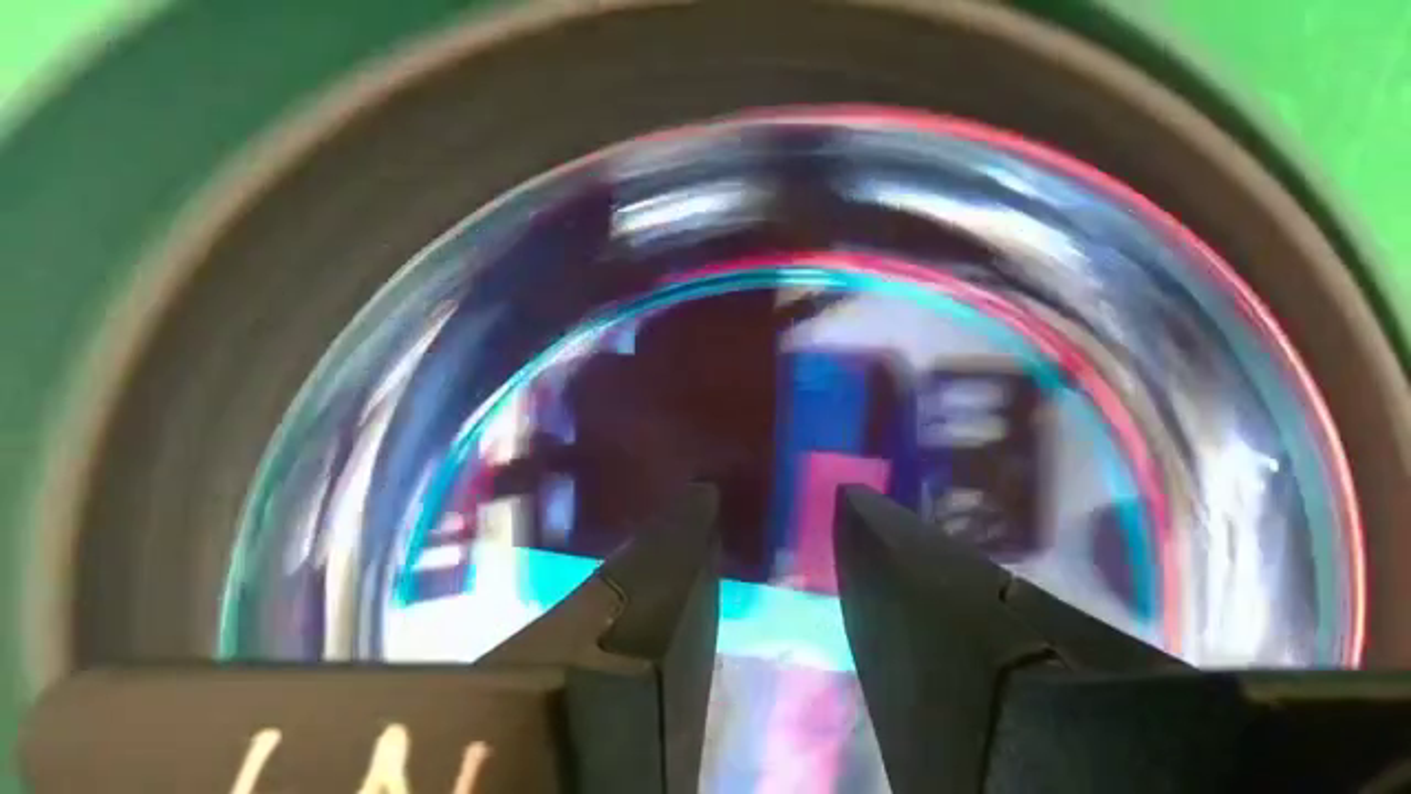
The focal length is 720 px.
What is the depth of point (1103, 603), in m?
0.11
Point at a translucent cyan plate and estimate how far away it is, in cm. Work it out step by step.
Location: (805, 298)
Opposite edges: (270, 449), (1339, 449)
Span in the image = 1339 - 270 = 1069 px
Actual span: about 15.6 cm
Distance from the camera = focal length * actual span / span in the image = 720 * 15.6 / 1069 = 10.5 cm
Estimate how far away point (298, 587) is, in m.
0.11
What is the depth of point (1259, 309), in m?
0.10
